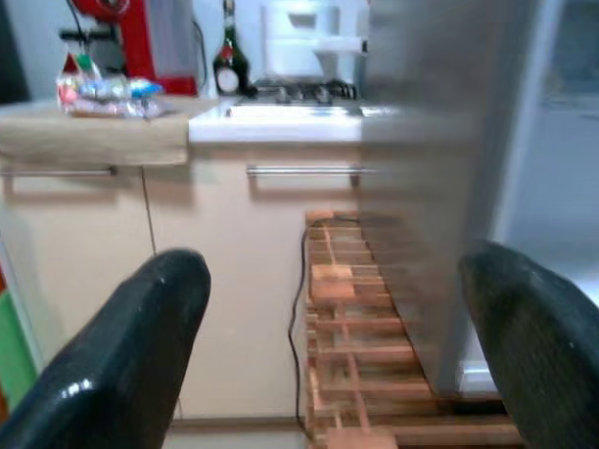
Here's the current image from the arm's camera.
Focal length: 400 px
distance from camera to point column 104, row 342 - 2.4 in
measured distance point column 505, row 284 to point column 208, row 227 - 27.4 in
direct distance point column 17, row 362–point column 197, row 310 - 37.8 in
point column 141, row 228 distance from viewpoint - 29.2 in
